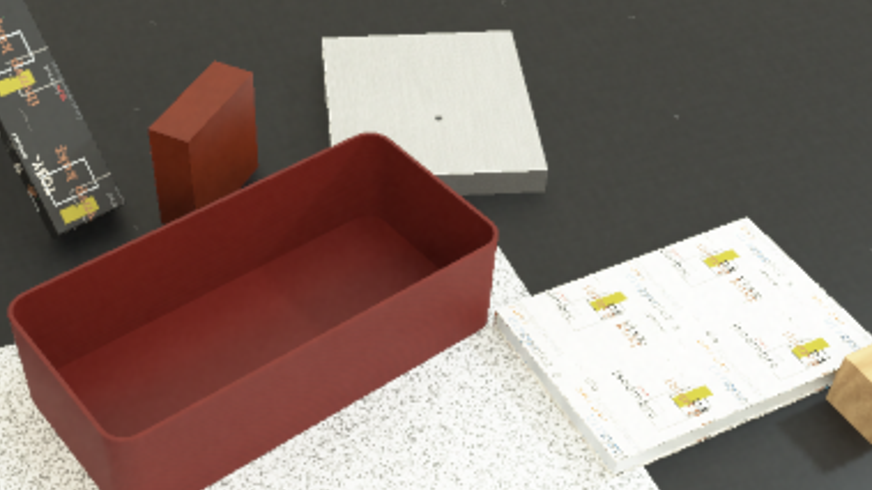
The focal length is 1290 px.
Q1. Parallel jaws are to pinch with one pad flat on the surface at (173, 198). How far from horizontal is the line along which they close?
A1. 0 degrees

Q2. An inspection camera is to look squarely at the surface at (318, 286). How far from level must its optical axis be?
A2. 90 degrees

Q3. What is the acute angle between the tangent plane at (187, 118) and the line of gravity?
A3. 89 degrees

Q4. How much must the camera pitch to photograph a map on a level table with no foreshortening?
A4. 47 degrees

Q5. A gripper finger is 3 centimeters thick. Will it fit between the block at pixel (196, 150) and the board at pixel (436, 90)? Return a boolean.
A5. True

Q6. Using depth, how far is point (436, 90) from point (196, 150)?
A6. 19 centimeters

